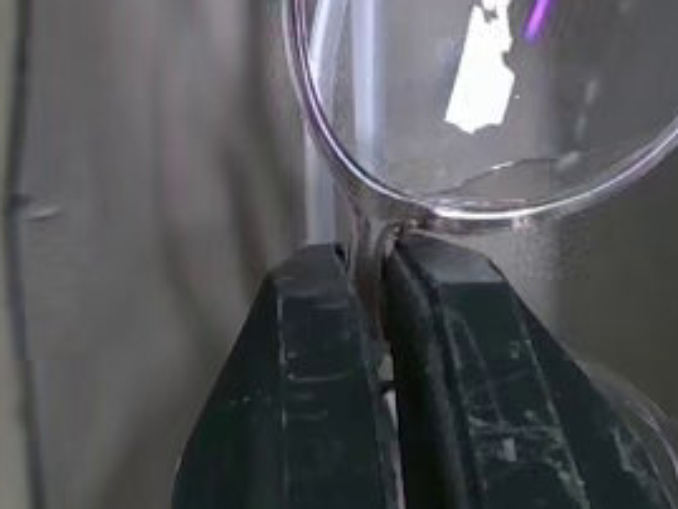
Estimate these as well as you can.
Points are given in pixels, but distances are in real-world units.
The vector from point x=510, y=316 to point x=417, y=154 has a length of 1.7 inches.
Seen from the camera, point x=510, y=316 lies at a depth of 3.2 inches.
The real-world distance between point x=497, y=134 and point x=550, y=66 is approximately 0.4 inches.
